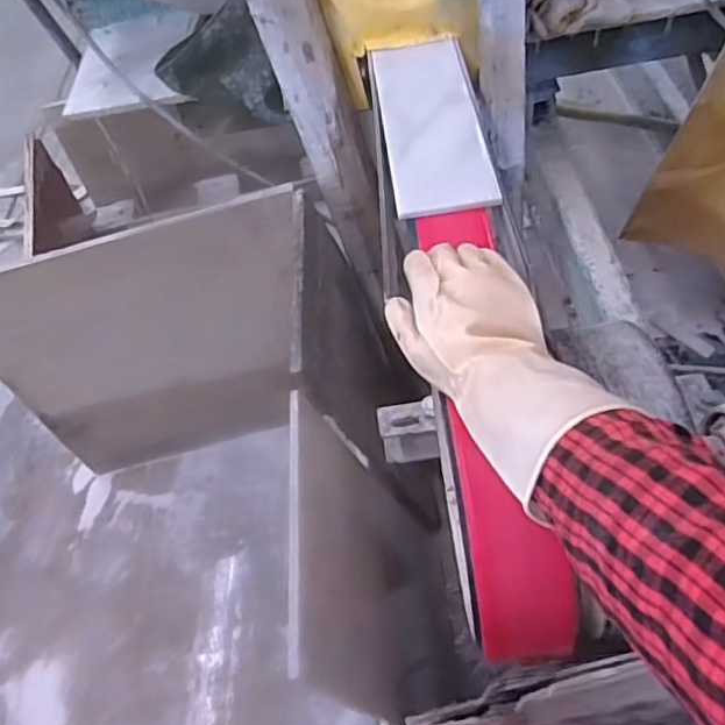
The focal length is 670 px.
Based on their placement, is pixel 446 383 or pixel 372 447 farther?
pixel 372 447

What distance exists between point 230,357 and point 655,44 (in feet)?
2.835

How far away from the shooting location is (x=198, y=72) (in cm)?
87.5

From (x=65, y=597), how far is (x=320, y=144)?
95.0 centimetres

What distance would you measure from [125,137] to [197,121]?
588mm

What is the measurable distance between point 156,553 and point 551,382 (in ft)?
3.507

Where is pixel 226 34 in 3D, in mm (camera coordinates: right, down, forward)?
(-183, -438, 843)

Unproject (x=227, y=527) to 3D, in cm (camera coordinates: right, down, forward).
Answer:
(-25.5, 30.2, 130.0)

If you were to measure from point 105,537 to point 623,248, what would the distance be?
125.7cm

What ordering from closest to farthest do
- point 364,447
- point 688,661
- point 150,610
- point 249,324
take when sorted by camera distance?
point 688,661 < point 364,447 < point 249,324 < point 150,610

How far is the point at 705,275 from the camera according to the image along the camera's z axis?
1505mm

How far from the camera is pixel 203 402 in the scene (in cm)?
126.7

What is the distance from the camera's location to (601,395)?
408 millimetres

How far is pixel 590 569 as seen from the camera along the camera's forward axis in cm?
35.0

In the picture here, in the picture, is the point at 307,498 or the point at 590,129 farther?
the point at 590,129

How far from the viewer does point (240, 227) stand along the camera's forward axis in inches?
37.14

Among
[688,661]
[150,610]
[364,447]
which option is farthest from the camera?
[150,610]

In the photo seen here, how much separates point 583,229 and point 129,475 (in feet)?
3.281

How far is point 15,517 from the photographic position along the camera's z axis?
4.464 feet

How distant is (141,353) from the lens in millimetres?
1155

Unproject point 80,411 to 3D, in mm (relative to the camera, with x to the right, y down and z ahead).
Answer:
(-520, 86, 1239)

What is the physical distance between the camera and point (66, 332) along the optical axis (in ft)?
3.559

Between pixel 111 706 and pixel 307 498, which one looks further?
pixel 111 706
